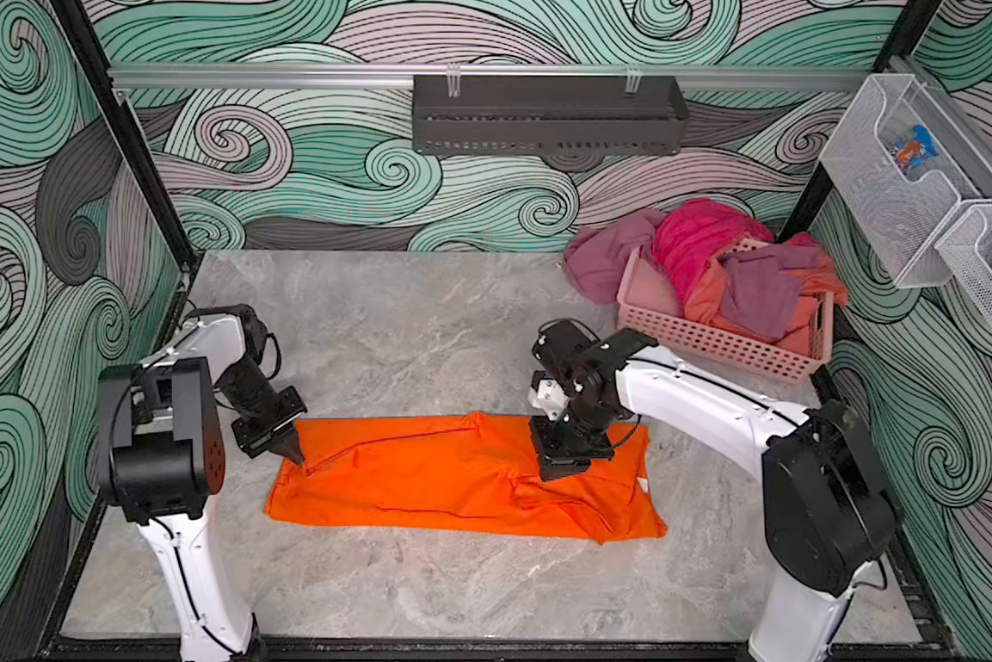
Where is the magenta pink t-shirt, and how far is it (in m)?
(689, 235), 1.106 m
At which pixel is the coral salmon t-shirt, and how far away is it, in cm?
(703, 302), 108.9 cm
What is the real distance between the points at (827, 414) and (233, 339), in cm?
60.7
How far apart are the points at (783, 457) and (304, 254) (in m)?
0.966
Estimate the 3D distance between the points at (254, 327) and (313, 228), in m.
0.466
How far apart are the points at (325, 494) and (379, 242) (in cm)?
52.0
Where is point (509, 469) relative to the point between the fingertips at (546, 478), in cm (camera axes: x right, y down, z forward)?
-4.6, 0.3, 5.7
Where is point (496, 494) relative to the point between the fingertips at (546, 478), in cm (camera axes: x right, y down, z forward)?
-6.6, 3.6, 4.4
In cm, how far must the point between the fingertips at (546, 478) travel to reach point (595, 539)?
10.5
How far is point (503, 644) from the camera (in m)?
0.820
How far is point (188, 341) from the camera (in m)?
0.653
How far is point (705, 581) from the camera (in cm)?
84.5
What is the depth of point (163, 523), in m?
0.553
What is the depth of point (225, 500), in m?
0.916
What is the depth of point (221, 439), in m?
0.597
